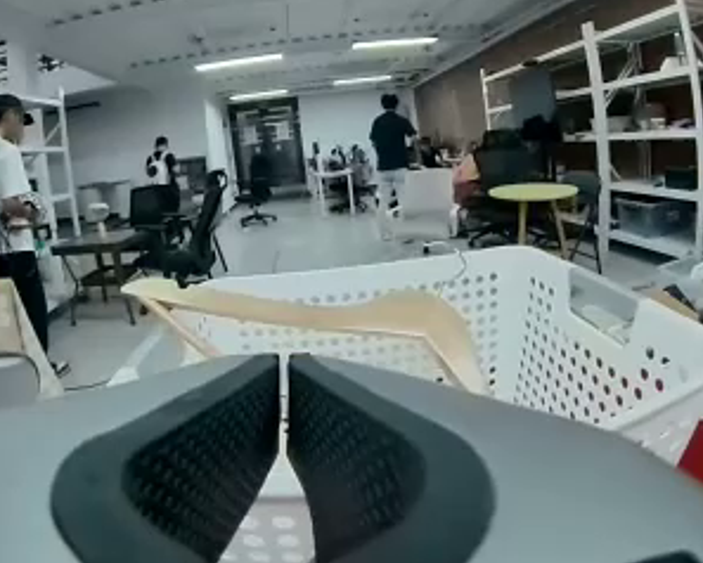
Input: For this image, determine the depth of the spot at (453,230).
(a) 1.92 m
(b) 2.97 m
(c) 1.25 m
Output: (b)
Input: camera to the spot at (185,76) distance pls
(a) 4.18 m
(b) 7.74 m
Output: (a)
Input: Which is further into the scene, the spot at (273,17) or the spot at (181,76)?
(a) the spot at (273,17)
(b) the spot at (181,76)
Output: (b)
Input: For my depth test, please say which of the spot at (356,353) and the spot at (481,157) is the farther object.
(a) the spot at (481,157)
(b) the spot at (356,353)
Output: (a)
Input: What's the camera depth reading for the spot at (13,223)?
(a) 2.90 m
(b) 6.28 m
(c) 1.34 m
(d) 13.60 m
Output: (c)
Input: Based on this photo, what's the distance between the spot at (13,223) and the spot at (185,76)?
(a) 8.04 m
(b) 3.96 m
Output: (b)
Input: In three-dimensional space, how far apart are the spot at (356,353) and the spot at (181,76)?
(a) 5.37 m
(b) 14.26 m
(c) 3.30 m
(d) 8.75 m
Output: (a)
